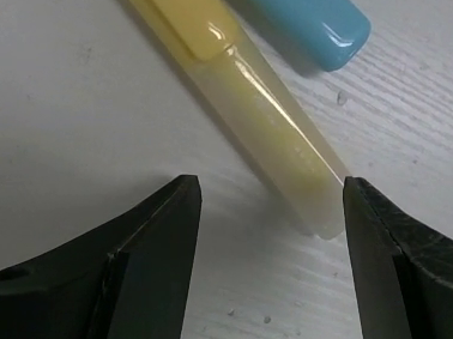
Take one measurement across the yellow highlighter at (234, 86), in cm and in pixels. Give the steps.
Real span ≈ 2.3 cm
Endpoints: (212, 104), (267, 63)
Span in the image = √((267 - 212)² + (104 - 63)²) = 69 px
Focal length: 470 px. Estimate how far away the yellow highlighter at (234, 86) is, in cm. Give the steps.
Distance from the camera = focal length · real span / span in the image = 470 · 2.3 / 69 = 15.7 cm
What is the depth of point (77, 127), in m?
0.153
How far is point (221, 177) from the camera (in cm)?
16.4
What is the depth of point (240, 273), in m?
0.167
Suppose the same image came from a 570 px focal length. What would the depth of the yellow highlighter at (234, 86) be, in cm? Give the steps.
Distance from the camera = focal length · real span / span in the image = 570 · 2.3 / 69 = 19.0 cm
